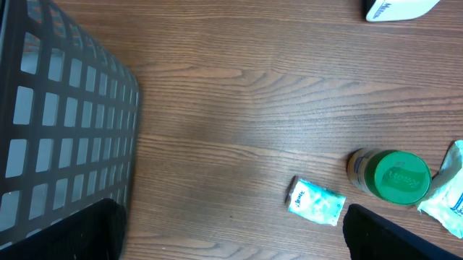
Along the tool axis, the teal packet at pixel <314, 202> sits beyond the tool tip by 19.1 centimetres.
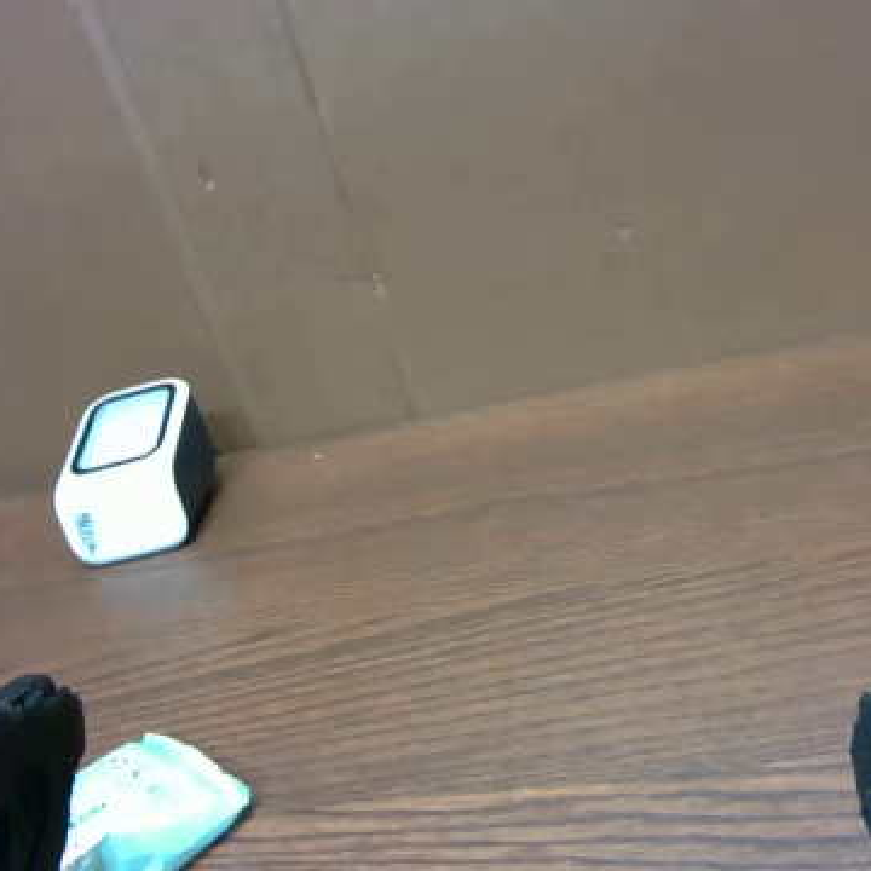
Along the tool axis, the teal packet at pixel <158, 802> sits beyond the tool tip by 15.4 centimetres.
